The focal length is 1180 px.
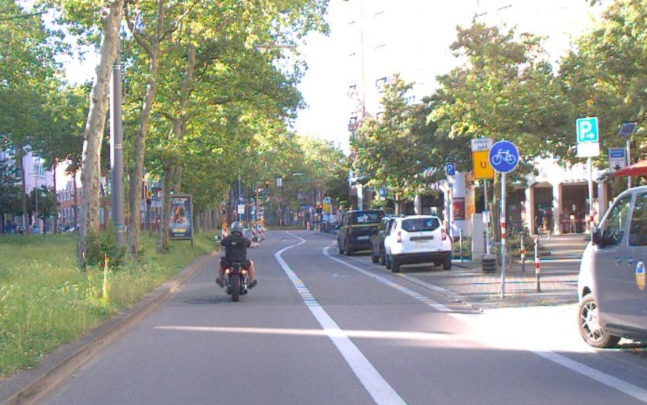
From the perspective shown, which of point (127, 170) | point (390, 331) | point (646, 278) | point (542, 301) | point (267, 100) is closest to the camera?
point (646, 278)

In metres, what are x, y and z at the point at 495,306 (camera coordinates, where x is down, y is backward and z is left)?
(1.85, -22.17, -3.21)

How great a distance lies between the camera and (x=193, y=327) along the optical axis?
1819 centimetres

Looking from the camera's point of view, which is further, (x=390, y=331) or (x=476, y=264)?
(x=476, y=264)

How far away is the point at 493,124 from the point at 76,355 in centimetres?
2468

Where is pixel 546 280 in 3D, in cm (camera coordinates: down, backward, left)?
(182, -2924, -548)

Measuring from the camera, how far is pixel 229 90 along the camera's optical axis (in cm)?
5390

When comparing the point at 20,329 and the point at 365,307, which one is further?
the point at 365,307

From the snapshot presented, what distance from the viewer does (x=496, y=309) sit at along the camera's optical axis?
21.4m

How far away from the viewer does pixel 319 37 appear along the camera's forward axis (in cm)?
5046

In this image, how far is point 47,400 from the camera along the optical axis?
1036 centimetres

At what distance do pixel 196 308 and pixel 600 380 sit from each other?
12172 millimetres

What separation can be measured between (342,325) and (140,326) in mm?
3169

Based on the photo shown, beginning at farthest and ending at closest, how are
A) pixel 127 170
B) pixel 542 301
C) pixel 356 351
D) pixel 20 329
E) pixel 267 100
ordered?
1. pixel 267 100
2. pixel 127 170
3. pixel 542 301
4. pixel 356 351
5. pixel 20 329

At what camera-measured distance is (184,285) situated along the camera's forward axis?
3093 centimetres

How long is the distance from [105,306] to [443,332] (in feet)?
16.9

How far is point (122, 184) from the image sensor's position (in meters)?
31.0

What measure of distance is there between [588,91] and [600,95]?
2902 millimetres

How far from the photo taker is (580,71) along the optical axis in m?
46.8

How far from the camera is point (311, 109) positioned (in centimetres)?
5594

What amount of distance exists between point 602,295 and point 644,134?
32231 millimetres

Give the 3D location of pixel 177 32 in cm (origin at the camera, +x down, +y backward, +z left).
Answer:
(-565, -4087, 512)

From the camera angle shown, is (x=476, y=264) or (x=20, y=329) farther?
(x=476, y=264)
